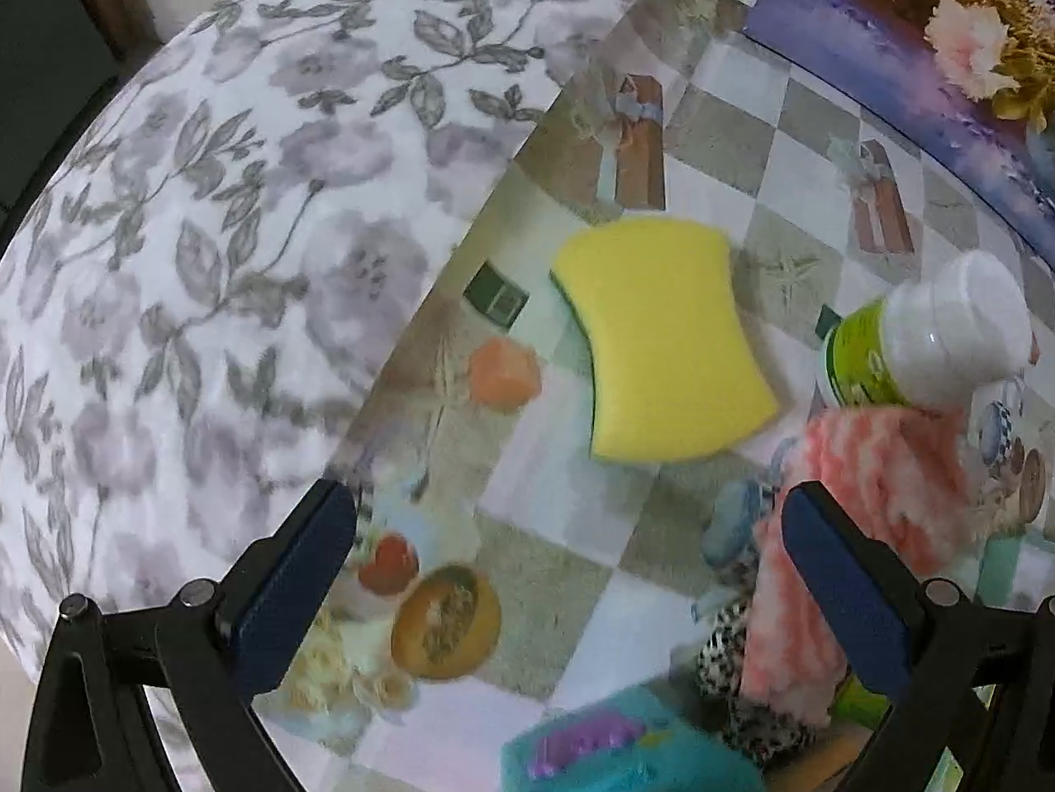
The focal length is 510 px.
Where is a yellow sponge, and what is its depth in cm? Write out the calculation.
Position in the image: (648, 284)
Edges: (637, 217), (691, 458)
Apparent span = √((691 − 637)² + (458 − 217)²) = 247 px
Real span ≈ 9.8 cm
Depth = focal length × real span / apparent span = 510 × 9.8 / 247 = 20.2 cm
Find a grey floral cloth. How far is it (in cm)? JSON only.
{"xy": [202, 296], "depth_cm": 19.9}
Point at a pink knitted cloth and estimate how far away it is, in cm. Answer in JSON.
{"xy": [886, 464], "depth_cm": 15.6}
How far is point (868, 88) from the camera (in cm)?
29.1
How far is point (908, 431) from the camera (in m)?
0.17
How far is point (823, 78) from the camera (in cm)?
30.4
